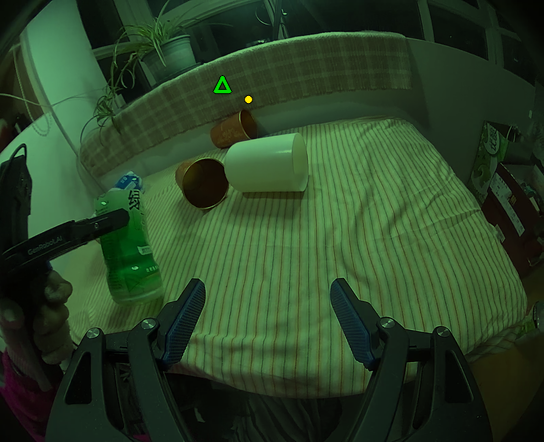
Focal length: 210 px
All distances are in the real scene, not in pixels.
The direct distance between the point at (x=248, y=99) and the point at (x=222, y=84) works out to 2.5 inches.
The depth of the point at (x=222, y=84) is 13.6 inches.
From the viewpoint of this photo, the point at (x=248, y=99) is 14.7 inches away.
